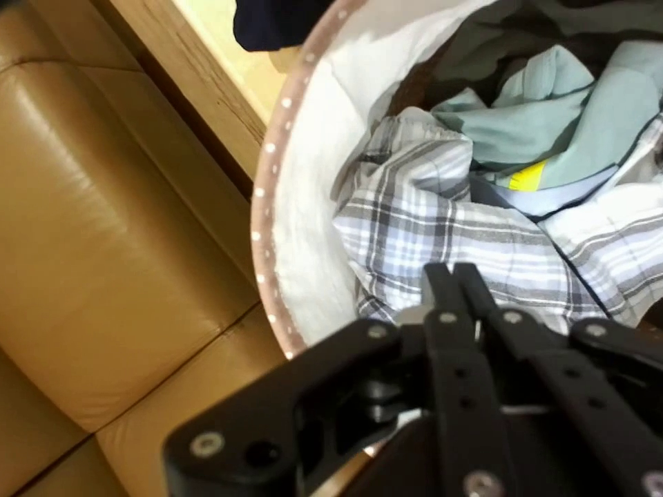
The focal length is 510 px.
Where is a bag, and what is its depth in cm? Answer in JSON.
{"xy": [360, 73], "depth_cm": 32.2}
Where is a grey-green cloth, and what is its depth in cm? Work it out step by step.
Position in the image: (562, 119)
Opposite edges: (546, 51), (602, 169)
Size in the image = √((602 − 546)² + (169 − 51)²) = 131 px
Actual size ≈ 9.3 cm
Distance from the camera = focal length × actual size / size in the image = 510 × 9.3 / 131 = 36.2 cm
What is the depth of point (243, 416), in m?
0.09
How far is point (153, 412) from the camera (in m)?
1.02
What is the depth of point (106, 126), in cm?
93.1
